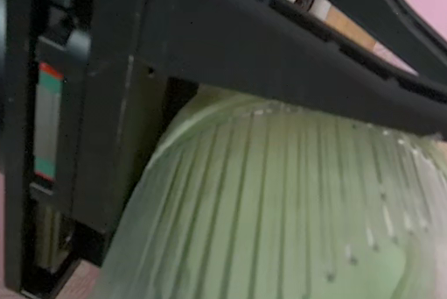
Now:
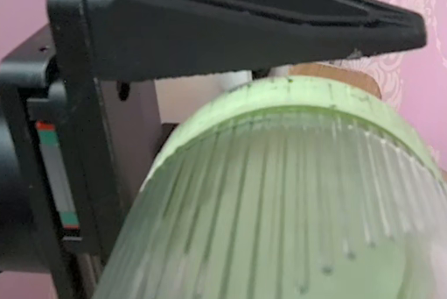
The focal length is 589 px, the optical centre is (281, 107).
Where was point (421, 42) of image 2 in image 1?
moved
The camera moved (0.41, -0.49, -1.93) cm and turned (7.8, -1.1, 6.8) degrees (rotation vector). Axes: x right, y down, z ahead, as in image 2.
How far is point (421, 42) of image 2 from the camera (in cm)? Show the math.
Same point in image 1: it moved, so can't triangulate
Estimated depth ≈ 14.8 cm
